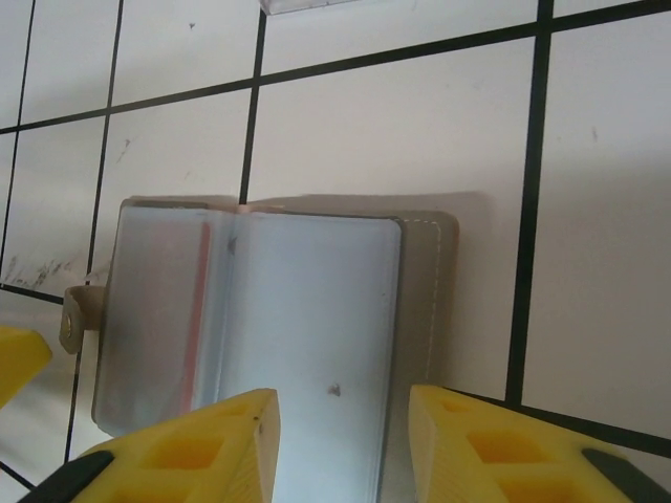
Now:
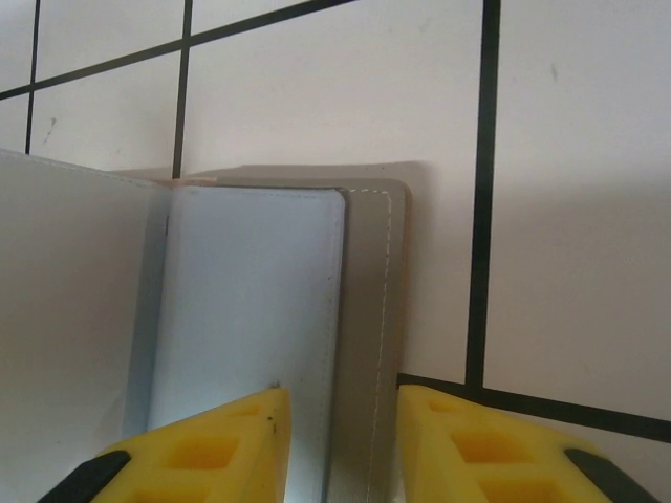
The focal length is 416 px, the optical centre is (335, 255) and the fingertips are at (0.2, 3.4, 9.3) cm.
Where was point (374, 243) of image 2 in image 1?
[425, 266]
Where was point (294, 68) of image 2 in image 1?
[357, 112]
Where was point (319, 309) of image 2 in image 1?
[373, 322]
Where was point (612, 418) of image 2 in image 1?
[655, 442]
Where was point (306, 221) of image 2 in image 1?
[366, 247]
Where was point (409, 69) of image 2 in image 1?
[463, 121]
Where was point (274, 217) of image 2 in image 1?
[337, 243]
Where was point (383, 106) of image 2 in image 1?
[439, 148]
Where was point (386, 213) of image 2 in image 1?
[436, 241]
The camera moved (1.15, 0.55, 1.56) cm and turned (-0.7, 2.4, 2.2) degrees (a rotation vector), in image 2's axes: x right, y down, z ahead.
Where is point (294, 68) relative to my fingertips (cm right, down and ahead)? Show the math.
In image 1: (357, 112)
Lens distortion: small
Corrected for the turn = (357, 112) rotated by (0.7, -2.4, -2.2) degrees = (334, 106)
Disparity in x = 334 - 294 = 40 px
Pixels from centre = 334 - 335 = -1 px
Depth = (focal length * move right - pixels from centre * move ahead) / disparity = (416 * 1.15 - (-1) * 1.56) / 40 = (478.4 - (-1.56)) / 40 = 479.96 / 40 = 12.0 cm
Right of the camera = (x - centre x) * depth / focal length = (294 - 335) * 12.0 / 416 = -1.2 cm
Down from the camera = (y - centre y) * depth / focal length = (68 - 255) * 12.0 / 416 = -5.4 cm
Offset = (right, down, depth) - fingertips = (-1.2, -5.4, 12.0) - (0.2, 3.4, 9.3) = (-1.4, -8.8, 2.7) cm
Is that point where the fingertips would close? no
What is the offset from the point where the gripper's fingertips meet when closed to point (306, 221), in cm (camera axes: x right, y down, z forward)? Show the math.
In image 1: (366, 247)
Lens distortion: small
Corrected for the turn = (366, 247) rotated by (0.7, -2.4, -2.2) degrees = (348, 241)
Disparity in x = 348 - 306 = 42 px
Pixels from centre = 348 - 335 = 13 px
Depth = (focal length * move right - pixels from centre * move ahead) / disparity = (416 * 1.15 - 13 * 1.56) / 42 = (478.4 - 20.28) / 42 = 458.12 / 42 = 10.9 cm
Right of the camera = (x - centre x) * depth / focal length = (306 - 335) * 10.9 / 416 = -0.8 cm
Down from the camera = (y - centre y) * depth / focal length = (221 - 255) * 10.9 / 416 = -0.9 cm
Offset = (right, down, depth) - fingertips = (-0.8, -0.9, 10.9) - (0.2, 3.4, 9.3) = (-1.0, -4.3, 1.6) cm
Is that point where the fingertips would close? no
